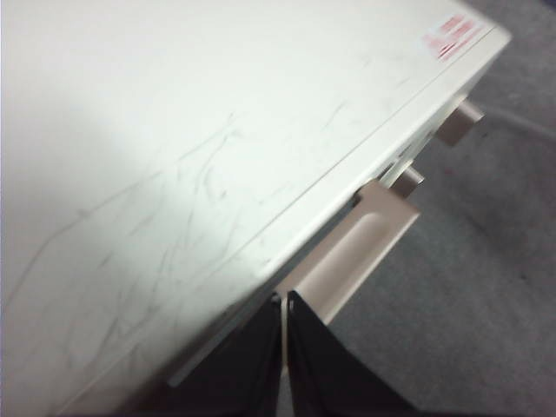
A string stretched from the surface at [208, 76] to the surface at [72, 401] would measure 5.2 inches.
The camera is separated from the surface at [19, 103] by 5.9 inches.
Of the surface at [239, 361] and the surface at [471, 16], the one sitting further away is the surface at [471, 16].
